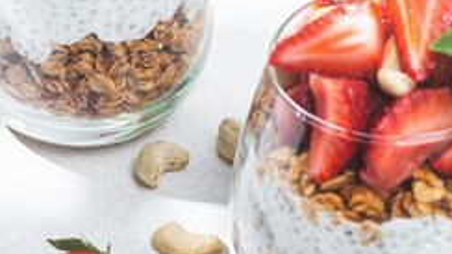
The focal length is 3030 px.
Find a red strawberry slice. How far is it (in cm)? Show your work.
Pixel: (334, 43)
Edges: (269, 60), (382, 28)
Size in pixels = √((382 − 269)² + (60 − 28)²) = 117 px
Real size ≈ 3.4 cm
Depth = focal length × real size ÷ size in pixels = 3030 × 3.4 ÷ 117 = 88.1 cm
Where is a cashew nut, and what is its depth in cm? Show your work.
Pixel: (184, 243)
Edges: (150, 238), (226, 249)
Size in pixels = √((226 − 150)² + (249 − 238)²) = 77 px
Real size ≈ 2.4 cm
Depth = focal length × real size ÷ size in pixels = 3030 × 2.4 ÷ 77 = 94.4 cm
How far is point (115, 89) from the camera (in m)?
0.964
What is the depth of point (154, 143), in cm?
97.8
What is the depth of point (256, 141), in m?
0.901
